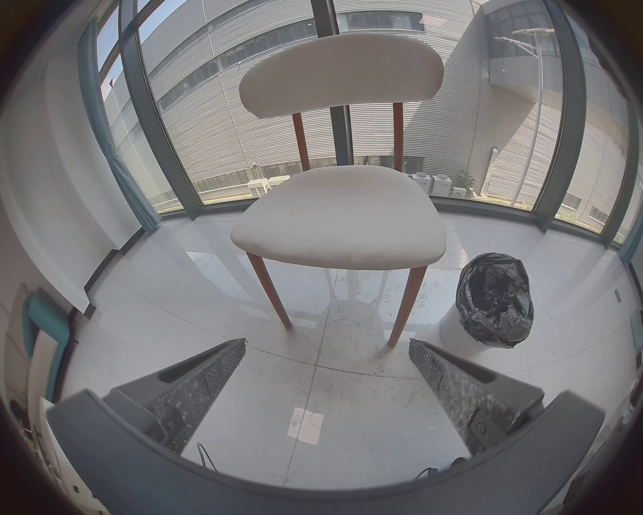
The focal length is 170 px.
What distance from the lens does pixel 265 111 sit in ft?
1.14

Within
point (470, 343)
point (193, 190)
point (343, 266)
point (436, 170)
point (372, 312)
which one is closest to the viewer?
point (343, 266)

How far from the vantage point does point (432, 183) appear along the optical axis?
0.93 meters

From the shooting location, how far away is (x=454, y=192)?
0.92 meters

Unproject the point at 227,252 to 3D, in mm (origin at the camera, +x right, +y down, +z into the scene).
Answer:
(-564, -36, 966)

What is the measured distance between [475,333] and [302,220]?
17.05 inches

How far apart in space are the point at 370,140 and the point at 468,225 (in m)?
0.76

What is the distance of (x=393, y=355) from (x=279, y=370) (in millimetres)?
371

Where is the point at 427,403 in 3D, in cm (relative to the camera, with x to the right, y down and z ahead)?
(30.8, 42.4, 36.5)

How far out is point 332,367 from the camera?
0.50 m

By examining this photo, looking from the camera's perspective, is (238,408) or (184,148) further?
(184,148)

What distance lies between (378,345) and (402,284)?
0.27 metres

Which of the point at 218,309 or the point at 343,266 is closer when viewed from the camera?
the point at 343,266

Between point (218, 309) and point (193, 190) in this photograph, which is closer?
point (218, 309)

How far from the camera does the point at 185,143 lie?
981 mm

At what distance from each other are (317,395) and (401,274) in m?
0.56

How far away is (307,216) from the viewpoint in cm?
29.8

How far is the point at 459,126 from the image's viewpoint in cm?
64.3

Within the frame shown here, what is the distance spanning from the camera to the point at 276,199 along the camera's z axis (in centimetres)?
36.8

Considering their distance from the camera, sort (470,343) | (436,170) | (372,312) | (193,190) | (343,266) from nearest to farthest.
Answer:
(343,266)
(470,343)
(372,312)
(436,170)
(193,190)

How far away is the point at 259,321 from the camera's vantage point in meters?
0.64

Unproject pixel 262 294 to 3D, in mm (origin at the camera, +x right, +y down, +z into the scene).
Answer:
(-258, 158, 730)

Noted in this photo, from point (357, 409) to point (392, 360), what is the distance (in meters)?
0.18
